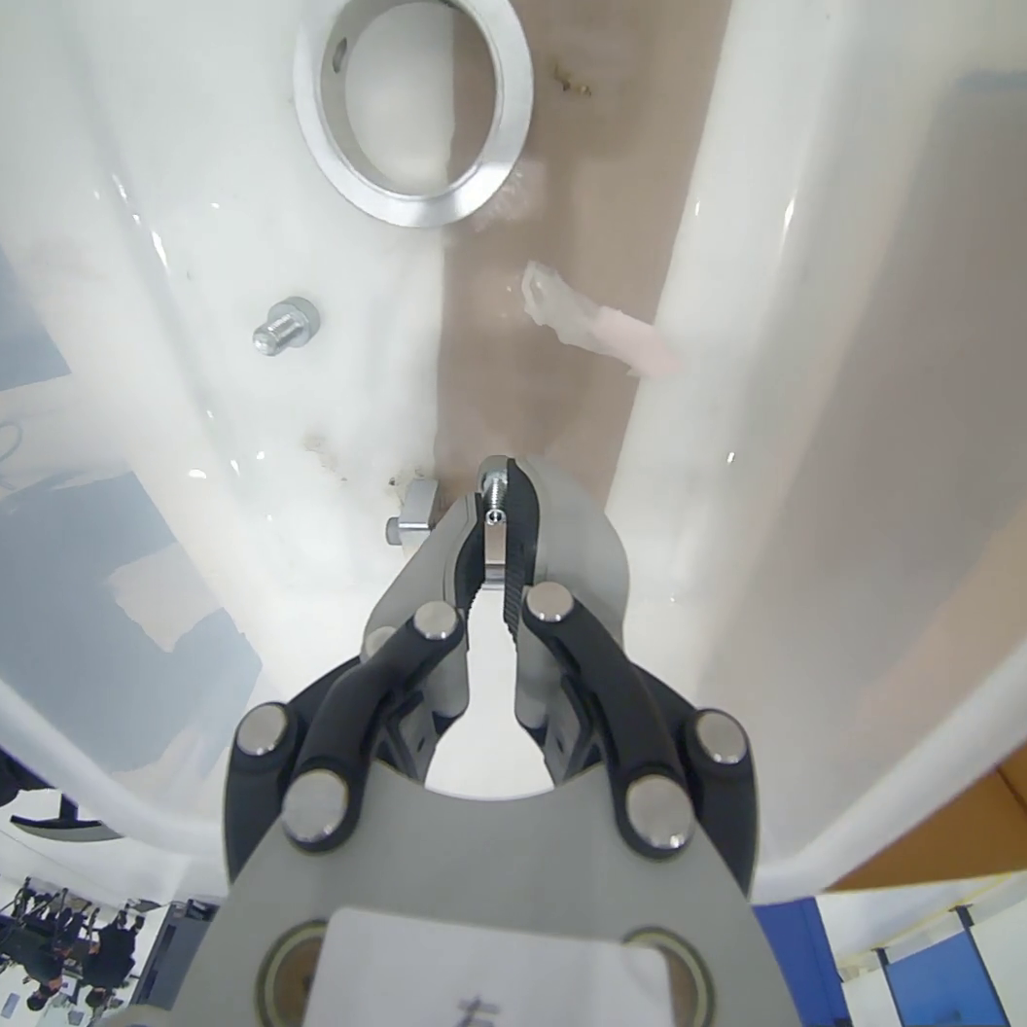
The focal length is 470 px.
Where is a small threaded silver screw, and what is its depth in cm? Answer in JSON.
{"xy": [492, 482], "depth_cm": 12.4}
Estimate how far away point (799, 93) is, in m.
0.099
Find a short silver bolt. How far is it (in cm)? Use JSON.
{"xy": [287, 325], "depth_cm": 12.5}
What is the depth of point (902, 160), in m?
0.104
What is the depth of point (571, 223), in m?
0.117
